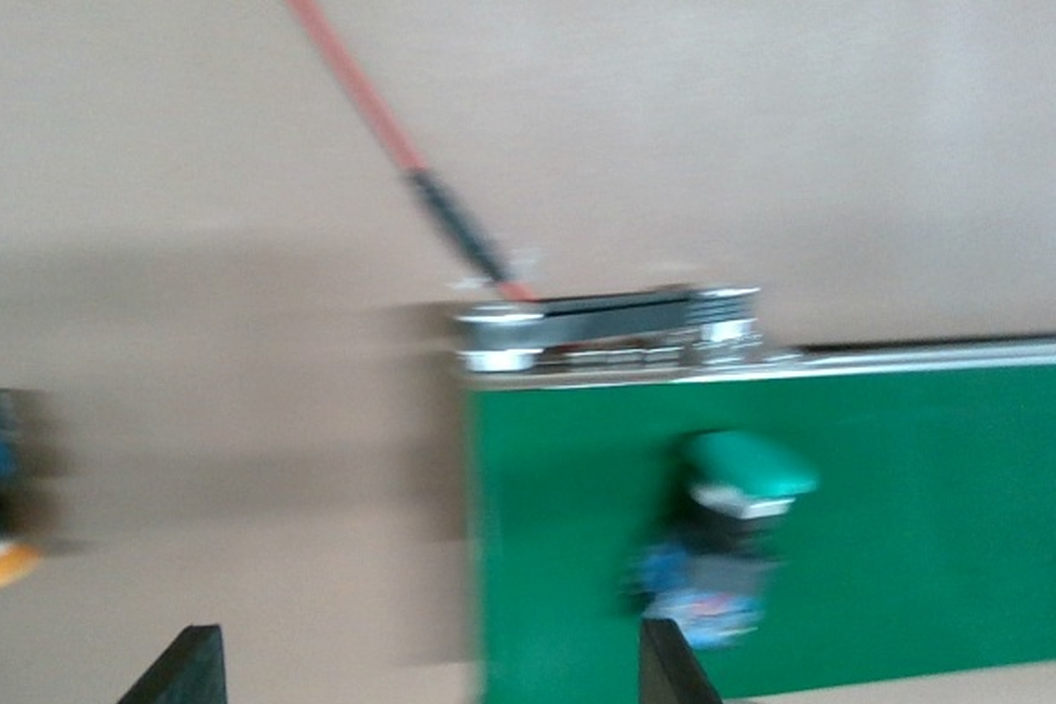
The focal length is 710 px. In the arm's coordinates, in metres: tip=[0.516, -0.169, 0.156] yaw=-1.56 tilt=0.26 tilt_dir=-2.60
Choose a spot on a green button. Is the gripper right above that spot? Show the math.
Green button: at (738, 459)
Going straight down, the gripper lands at: (407, 399)
Offset right in the picture ≈ 0.117 m
Offset up in the picture ≈ -0.001 m
Picture right, in the arm's axes = (cos(yaw), sin(yaw)) = (cos(-1.56), sin(-1.56)) = (0.011, -1.000)
Picture up, in the arm's axes = (-sin(yaw), cos(yaw)) = (1.000, 0.011)
Move = offset right × picture right + offset up × picture up = 0.117 × (0.011, -1.000) + (-0.001) × (1.000, 0.011) = (0.000, -0.117) m
Target = tip + move = (0.516, -0.169) + (0.000, -0.117) = (0.516, -0.286) m
Distance to move = √(0.000² + (-0.117)²) = 0.117 m
Lined up (within 0.02 m)? 0.117 ≥ 0.02, so no
